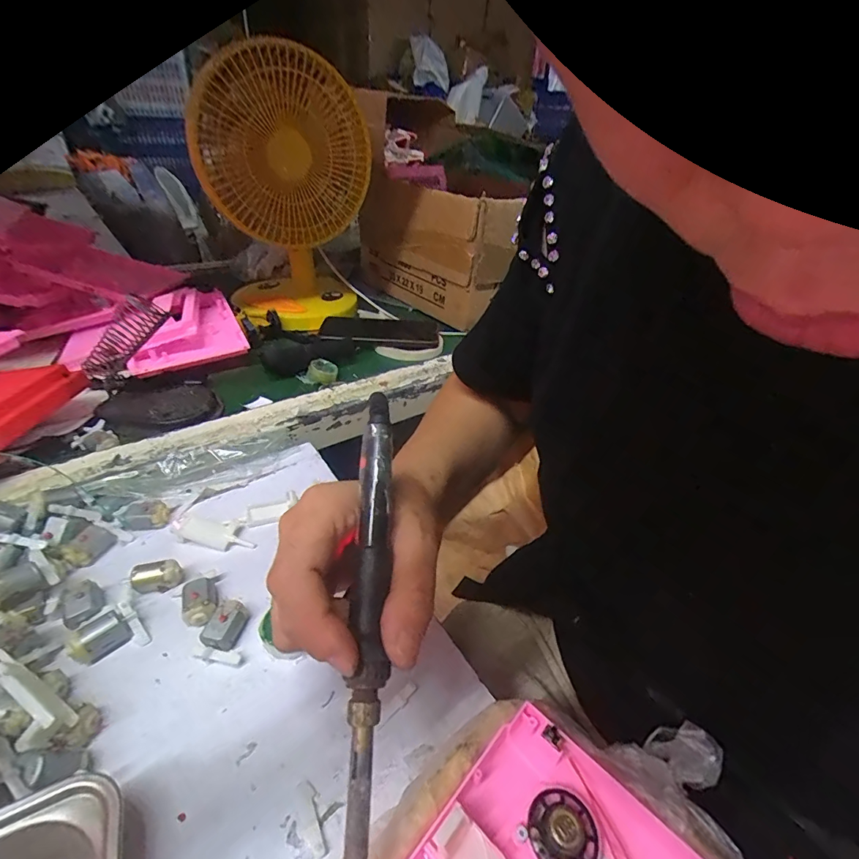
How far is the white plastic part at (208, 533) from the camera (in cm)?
33.0
